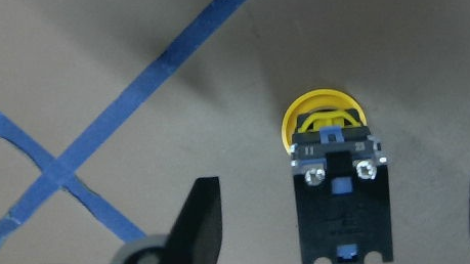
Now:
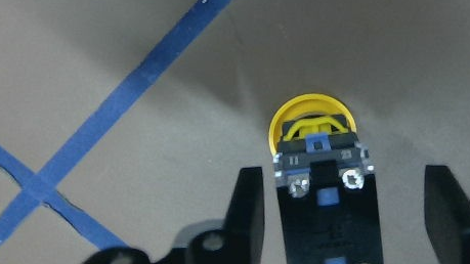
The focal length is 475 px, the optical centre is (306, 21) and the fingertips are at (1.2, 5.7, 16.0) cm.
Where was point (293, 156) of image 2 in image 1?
[308, 146]
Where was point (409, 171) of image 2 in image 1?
[416, 167]
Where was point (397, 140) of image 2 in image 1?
[406, 136]
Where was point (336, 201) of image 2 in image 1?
[349, 190]
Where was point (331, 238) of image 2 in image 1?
[343, 225]
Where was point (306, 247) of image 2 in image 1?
[319, 233]
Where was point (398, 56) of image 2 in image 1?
[410, 55]
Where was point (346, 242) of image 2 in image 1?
[358, 229]
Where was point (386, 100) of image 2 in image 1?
[396, 98]
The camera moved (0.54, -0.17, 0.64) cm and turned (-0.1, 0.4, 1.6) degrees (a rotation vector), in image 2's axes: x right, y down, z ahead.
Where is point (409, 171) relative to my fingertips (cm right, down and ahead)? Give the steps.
In image 1: (416, 167)
Lens distortion: small
With the camera's turn undone = (416, 167) rotated by (0.1, -0.4, -1.6) degrees = (416, 163)
Disparity in y = 163 - 171 = -8 px, too small to triangulate
Depth ≈ 22.0 cm
Right of the camera = (x - centre x) · depth / focal length = (409 - 306) · 22.0 / 475 = 4.8 cm
Down from the camera = (y - centre y) · depth / focal length = (171 - 21) · 22.0 / 475 = 6.9 cm
From the fingertips = (right, down, depth) - fingertips = (4.8, 6.9, 22.0) - (1.2, 5.7, 16.0) = (3.6, 1.2, 6.0) cm
Between the fingers? no
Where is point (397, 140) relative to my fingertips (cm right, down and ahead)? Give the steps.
In image 1: (406, 136)
Lens distortion: small, but the point shifts too little to triangulate reliably
Depth ≈ 21.7 cm
Right of the camera = (x - centre x) · depth / focal length = (397 - 306) · 21.7 / 475 = 4.2 cm
Down from the camera = (y - centre y) · depth / focal length = (140 - 21) · 21.7 / 475 = 5.4 cm
From the fingertips = (right, down, depth) - fingertips = (4.2, 5.4, 21.7) - (1.2, 5.7, 16.0) = (3.0, -0.3, 5.7) cm
Between the fingers? no
